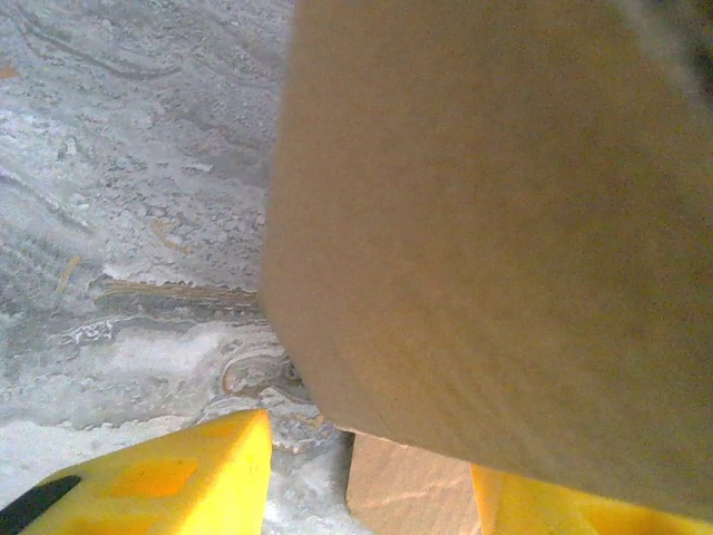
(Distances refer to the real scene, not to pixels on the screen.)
The distance separating point [109, 166] and point [181, 254] is roughly 3.9 centimeters.
The estimated depth of point [16, 377] from the camera is 13.4 centimeters.
Relative to the camera, point [181, 254] sits at a depth of 15.8 centimeters.
Seen from the camera, point [203, 483] lies at a depth of 6.2 centimeters.
